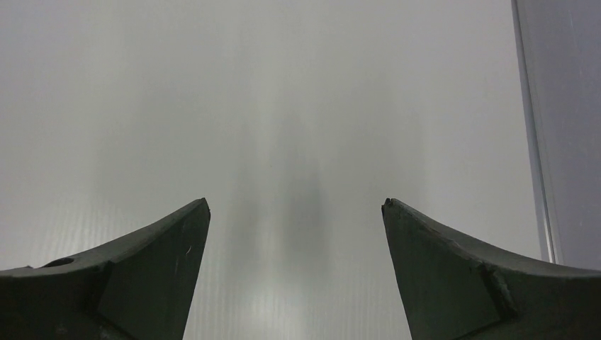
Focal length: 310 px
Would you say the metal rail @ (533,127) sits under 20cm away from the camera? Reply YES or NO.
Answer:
NO.
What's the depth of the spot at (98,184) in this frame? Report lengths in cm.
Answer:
I'd estimate 20.8cm.
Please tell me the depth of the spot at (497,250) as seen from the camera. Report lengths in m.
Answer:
0.086m or so.
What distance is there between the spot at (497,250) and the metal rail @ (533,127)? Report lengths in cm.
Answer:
The distance is about 34.0cm.
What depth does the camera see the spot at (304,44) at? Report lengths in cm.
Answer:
Approximately 26.6cm.
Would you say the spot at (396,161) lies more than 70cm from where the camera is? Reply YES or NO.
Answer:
NO.
